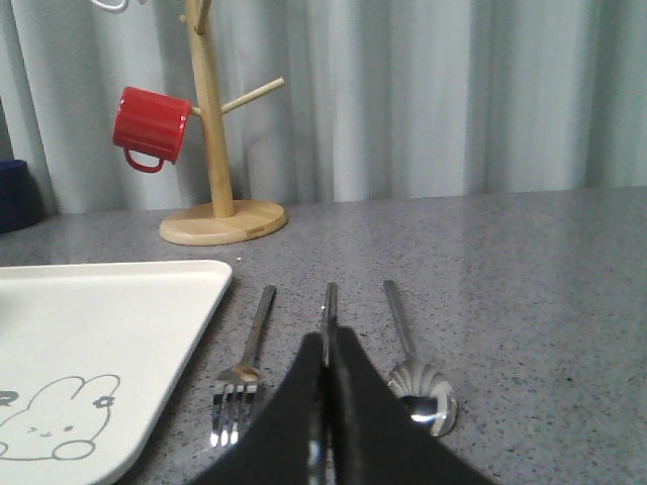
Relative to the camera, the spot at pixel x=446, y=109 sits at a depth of 64 cm.
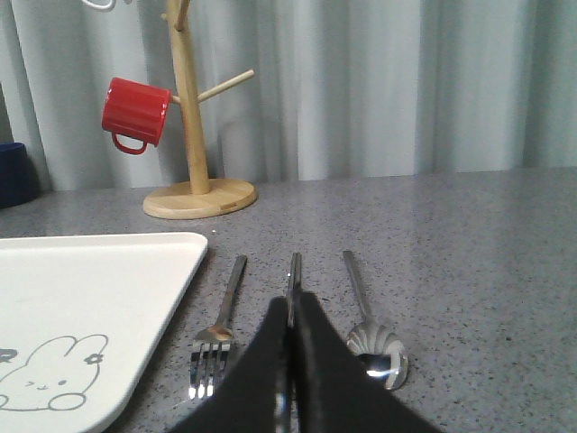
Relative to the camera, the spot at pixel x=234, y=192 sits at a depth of 59 cm.
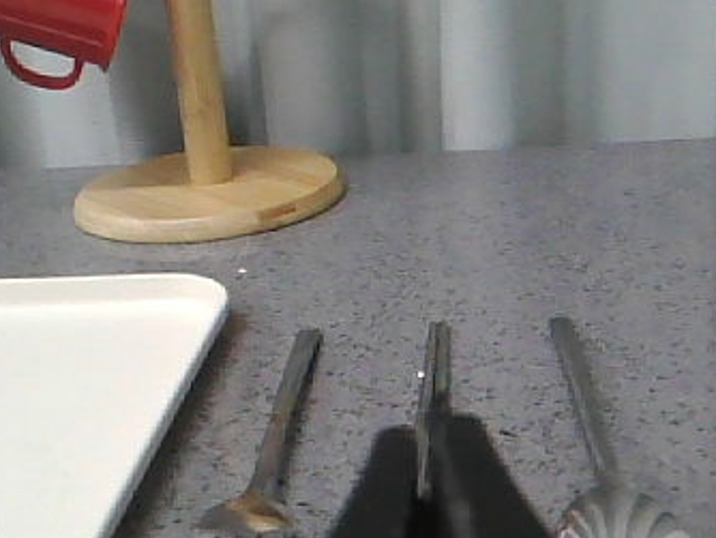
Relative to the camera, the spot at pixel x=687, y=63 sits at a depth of 65 cm.
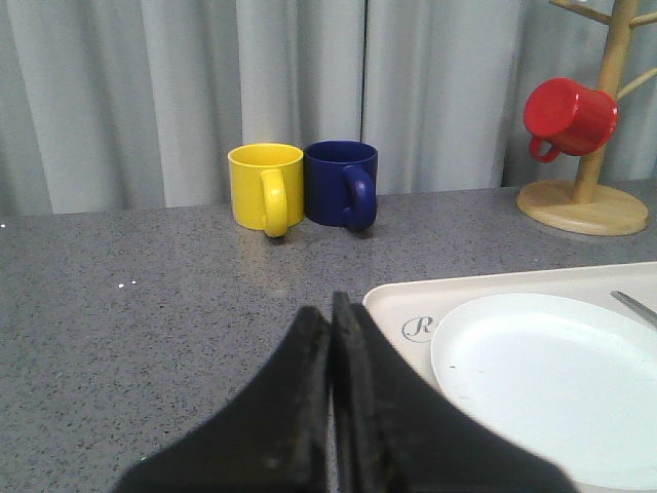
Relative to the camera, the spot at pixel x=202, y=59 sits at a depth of 60 cm.
